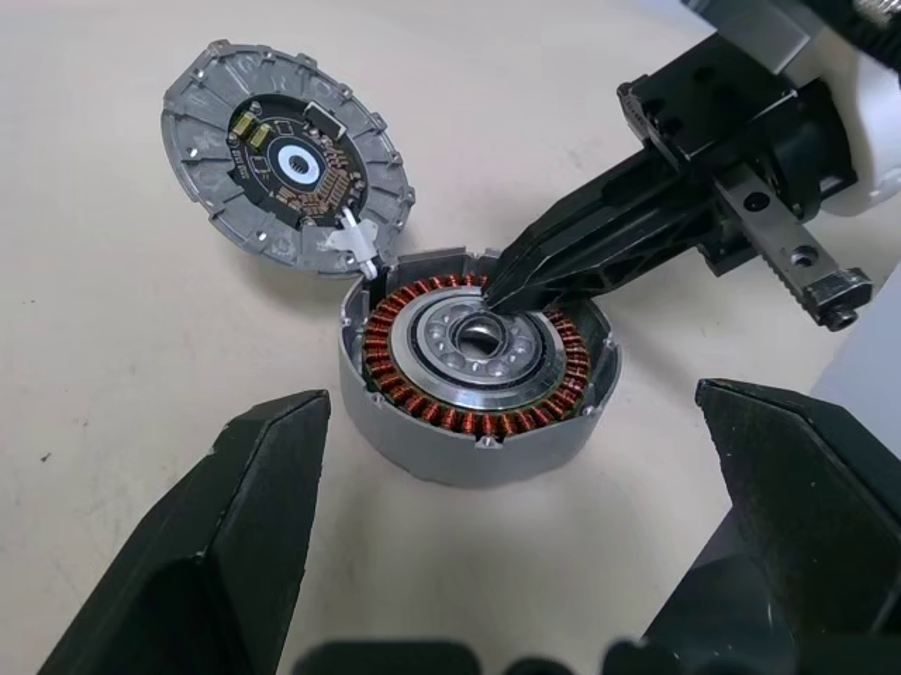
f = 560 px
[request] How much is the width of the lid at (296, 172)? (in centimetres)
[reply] About 8.7 cm.
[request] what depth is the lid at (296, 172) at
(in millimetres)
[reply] Somewhere near 190 mm.
